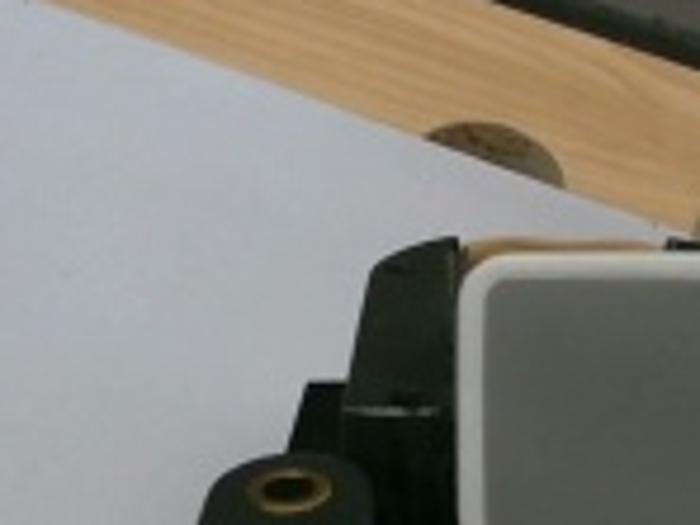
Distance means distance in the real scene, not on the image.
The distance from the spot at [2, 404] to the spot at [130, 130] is 8.8 centimeters.
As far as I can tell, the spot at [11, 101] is 29.4 centimeters from the camera.
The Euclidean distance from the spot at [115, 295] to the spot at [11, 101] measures 7.5 centimeters.
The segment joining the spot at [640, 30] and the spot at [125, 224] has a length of 115.9 centimeters.
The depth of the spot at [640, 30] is 130.2 centimeters.
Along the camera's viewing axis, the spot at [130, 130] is 29.0 centimeters out.
